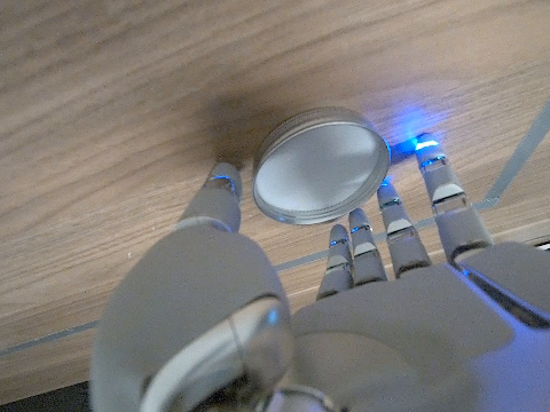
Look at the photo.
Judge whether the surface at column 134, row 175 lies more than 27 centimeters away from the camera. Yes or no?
No
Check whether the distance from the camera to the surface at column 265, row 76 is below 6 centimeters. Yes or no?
No
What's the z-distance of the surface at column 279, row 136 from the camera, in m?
0.125 meters
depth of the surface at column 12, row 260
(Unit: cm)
18.7 centimeters
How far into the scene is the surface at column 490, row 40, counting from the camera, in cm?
10.5 centimeters
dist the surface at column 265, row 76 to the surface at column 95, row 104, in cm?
6.9 centimeters
